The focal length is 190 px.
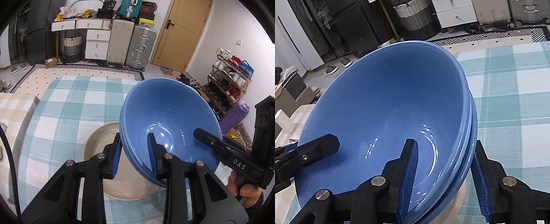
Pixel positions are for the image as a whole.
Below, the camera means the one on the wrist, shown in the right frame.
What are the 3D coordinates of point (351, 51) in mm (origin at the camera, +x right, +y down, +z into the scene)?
(-986, -921, 2796)

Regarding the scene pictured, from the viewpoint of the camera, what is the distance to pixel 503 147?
0.297 m

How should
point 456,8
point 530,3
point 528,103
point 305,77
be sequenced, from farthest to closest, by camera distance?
point 305,77 > point 456,8 > point 530,3 > point 528,103

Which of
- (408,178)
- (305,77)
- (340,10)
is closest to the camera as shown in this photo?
(408,178)

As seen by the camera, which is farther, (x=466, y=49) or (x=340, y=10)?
(x=340, y=10)

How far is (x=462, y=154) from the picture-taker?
0.324 ft

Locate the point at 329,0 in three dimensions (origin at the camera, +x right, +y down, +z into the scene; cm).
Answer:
(-117.9, -142.6, 204.0)

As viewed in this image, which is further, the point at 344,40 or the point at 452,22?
the point at 344,40

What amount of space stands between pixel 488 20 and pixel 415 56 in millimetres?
1817

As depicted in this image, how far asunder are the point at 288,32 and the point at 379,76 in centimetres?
395.0

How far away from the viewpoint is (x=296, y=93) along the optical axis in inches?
70.13

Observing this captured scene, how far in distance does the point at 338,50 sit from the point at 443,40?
1917 mm

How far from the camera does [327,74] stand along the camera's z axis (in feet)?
9.186

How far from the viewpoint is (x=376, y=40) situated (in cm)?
227.9

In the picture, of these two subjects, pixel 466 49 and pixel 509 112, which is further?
pixel 466 49

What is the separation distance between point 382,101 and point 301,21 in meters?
3.466

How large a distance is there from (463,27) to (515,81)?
1.797m

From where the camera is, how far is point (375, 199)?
0.072 m

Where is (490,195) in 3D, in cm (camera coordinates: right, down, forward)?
(3.1, 3.6, 7.0)

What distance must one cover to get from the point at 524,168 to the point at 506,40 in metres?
1.509

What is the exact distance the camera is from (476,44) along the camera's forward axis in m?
1.562

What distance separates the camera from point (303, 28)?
8.945 feet

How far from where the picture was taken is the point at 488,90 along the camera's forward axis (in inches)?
15.87
